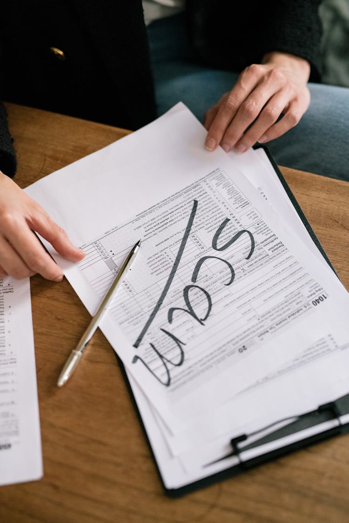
The range from the camera to the silver ballpoint pen is 44.1 centimeters.
The maximum extent of the silver ballpoint pen is roughly 14.2 centimeters.
